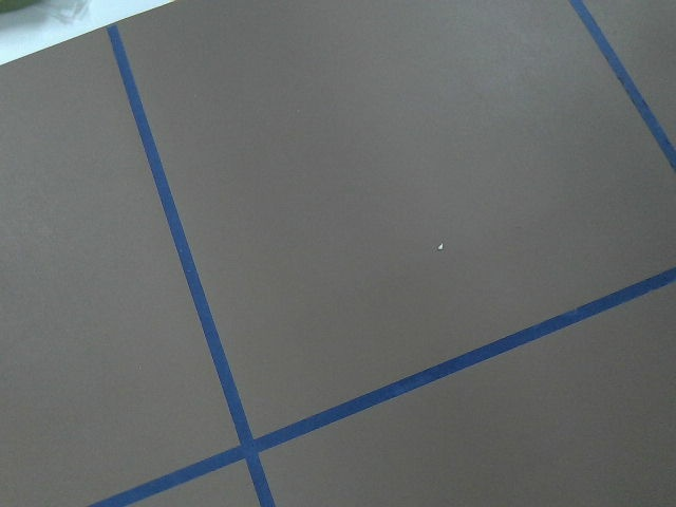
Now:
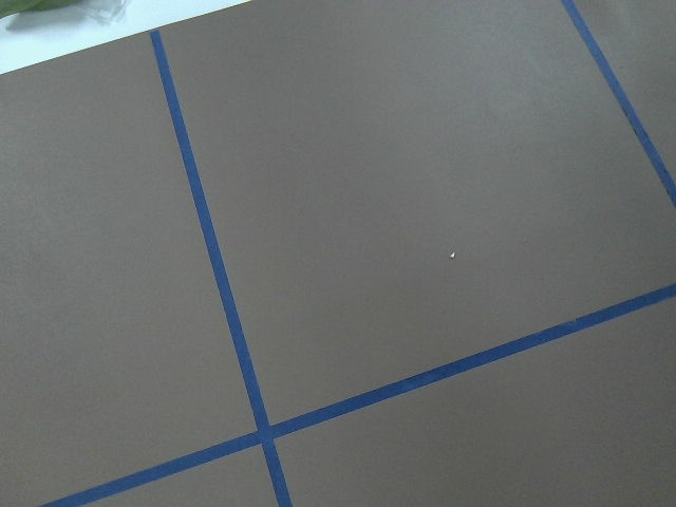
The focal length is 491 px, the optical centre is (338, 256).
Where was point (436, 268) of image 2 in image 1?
[424, 261]
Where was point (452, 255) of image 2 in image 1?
[440, 246]
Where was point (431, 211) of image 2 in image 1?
[416, 200]
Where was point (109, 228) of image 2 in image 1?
[74, 238]
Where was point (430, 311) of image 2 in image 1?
[419, 307]
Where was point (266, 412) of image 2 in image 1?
[249, 425]
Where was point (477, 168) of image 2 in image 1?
[464, 151]
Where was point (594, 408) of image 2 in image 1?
[600, 403]
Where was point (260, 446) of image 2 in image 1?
[244, 461]
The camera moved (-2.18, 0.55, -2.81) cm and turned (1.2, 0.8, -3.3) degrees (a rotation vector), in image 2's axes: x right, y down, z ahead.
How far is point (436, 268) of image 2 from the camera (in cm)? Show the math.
Same point in image 1: (424, 261)
Lens distortion: small
Corrected for the turn = (424, 261) rotated by (-1.2, -0.8, 3.3) degrees = (416, 276)
Parallax in x = 416 - 436 = -20 px
Pixels from centre = 416 - 338 = 78 px
Depth = (focal length * move right - pixels from centre * move ahead) / parallax = (491 * (-2.18) - 78 * (-2.81)) / (-20) = (-1070.38 - (-219.18)) / (-20) = -851.2 / (-20) = 42.6 cm
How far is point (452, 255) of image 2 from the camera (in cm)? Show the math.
Same point in image 1: (440, 246)
Lens distortion: small
Corrected for the turn = (440, 246) rotated by (-1.2, -0.8, 3.3) degrees = (433, 262)
Parallax in x = 433 - 452 = -19 px
Pixels from centre = 433 - 338 = 95 px
Depth = (focal length * move right - pixels from centre * move ahead) / parallax = (491 * (-2.18) - 95 * (-2.81)) / (-19) = (-1070.38 - (-266.95)) / (-19) = -803.43 / (-19) = 42.3 cm
